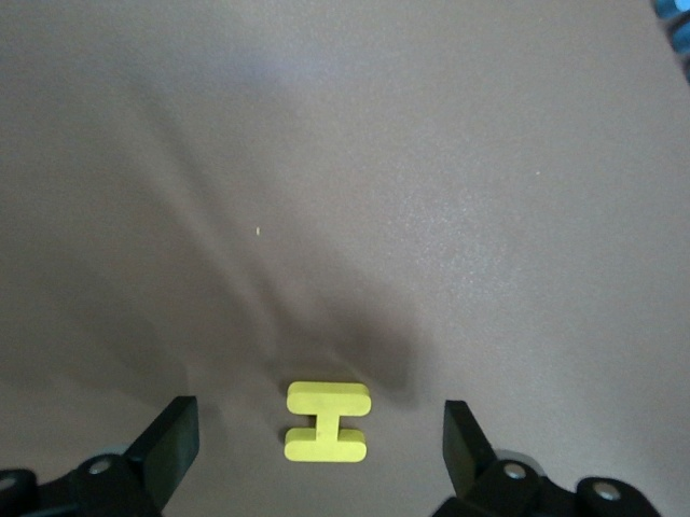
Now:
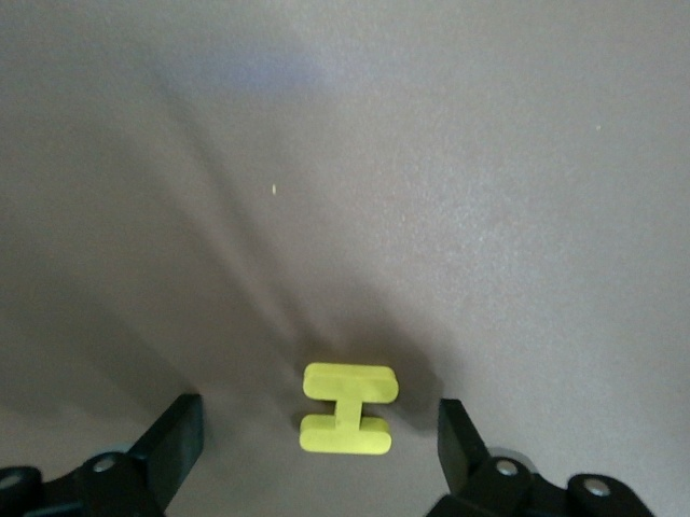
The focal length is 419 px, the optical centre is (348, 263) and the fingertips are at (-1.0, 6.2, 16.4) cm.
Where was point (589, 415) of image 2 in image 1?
[543, 421]
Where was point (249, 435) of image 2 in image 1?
[239, 435]
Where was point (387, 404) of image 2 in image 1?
[362, 416]
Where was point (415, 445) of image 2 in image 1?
[389, 452]
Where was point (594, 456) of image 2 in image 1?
[550, 458]
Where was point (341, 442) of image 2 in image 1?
[321, 452]
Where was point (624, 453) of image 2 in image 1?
[576, 455]
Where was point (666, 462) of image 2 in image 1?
[613, 462]
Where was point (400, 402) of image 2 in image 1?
[373, 413]
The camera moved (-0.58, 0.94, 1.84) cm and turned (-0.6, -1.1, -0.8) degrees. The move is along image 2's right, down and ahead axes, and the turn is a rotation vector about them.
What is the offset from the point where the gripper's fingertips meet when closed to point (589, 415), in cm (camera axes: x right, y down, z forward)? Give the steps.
Same point in image 1: (543, 421)
Lens distortion: small
With the camera's turn undone = (543, 421) rotated by (0.6, 1.1, 0.8) degrees = (550, 420)
Shift in x = 550 - 589 = -39 px
Pixels from centre = 550 - 348 = 202 px
Depth = (focal length * move right - pixels from centre * move ahead) / shift = (419 * (-0.58) - 202 * 1.84) / (-39) = (-243.02 - 371.68) / (-39) = -614.7 / (-39) = 15.8 cm
Right of the camera = (x - centre x) * depth / focal length = (589 - 348) * 15.8 / 419 = 9.1 cm
Down from the camera = (y - centre y) * depth / focal length = (415 - 263) * 15.8 / 419 = 5.7 cm
From the fingertips = (right, down, depth) - fingertips = (9.1, 5.7, 15.8) - (-1.0, 6.2, 16.4) = (10.1, -0.5, -0.6) cm
Would closing now pinch that exact spot? no
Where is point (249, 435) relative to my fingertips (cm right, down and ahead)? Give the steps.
Same point in image 1: (239, 435)
Lens distortion: small
With the camera's turn undone = (239, 435) rotated by (0.6, 1.1, 0.8) degrees = (246, 428)
Shift in y = 428 - 435 = -7 px, too small to triangulate
Estimated depth ~ 14.7 cm
Right of the camera = (x - centre x) * depth / focal length = (249 - 348) * 14.7 / 419 = -3.5 cm
Down from the camera = (y - centre y) * depth / focal length = (435 - 263) * 14.7 / 419 = 6.0 cm
From the fingertips = (right, down, depth) - fingertips = (-3.5, 6.0, 14.7) - (-1.0, 6.2, 16.4) = (-2.5, -0.2, -1.7) cm
Would closing now pinch that exact spot? maybe
